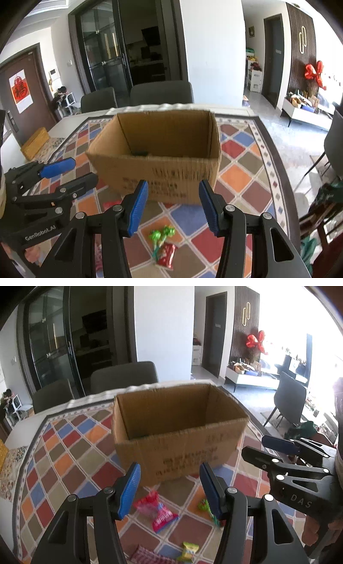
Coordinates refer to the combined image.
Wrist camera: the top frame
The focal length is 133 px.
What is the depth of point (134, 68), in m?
2.927
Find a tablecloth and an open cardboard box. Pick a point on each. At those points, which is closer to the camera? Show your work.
Tablecloth: pixel (242, 171), depth ≈ 31.3 cm
Open cardboard box: pixel (150, 168), depth ≈ 18.5 cm
Depths: 18.5 < 31.3
Closer: open cardboard box
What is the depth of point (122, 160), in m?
0.184
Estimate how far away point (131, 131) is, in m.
0.332
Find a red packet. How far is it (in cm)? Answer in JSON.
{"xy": [167, 255], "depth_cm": 17.4}
